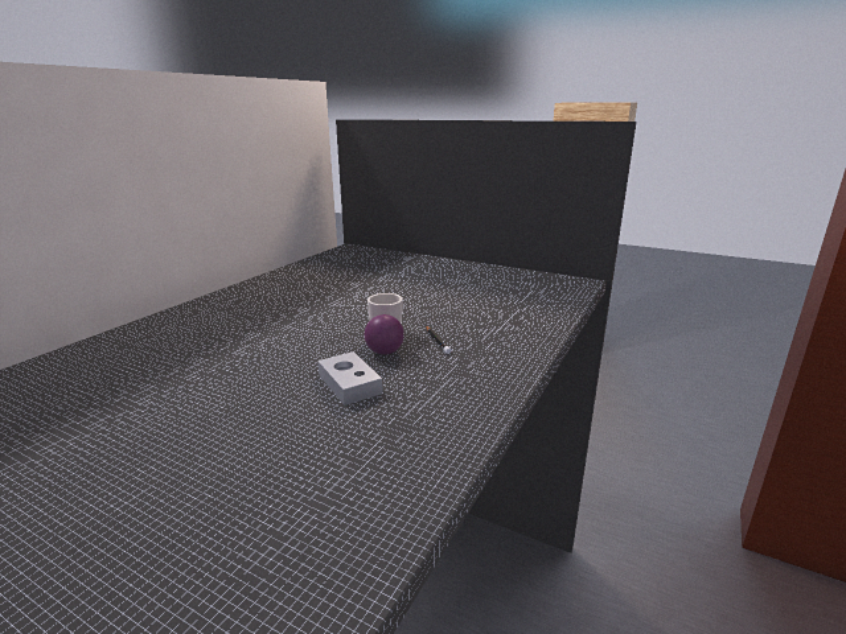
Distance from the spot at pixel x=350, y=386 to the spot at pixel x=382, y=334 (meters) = 0.131 metres
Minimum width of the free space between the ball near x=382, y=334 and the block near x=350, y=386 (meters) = 0.033 metres
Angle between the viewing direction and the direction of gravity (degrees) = 67 deg
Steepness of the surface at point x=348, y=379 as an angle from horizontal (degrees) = 2 deg
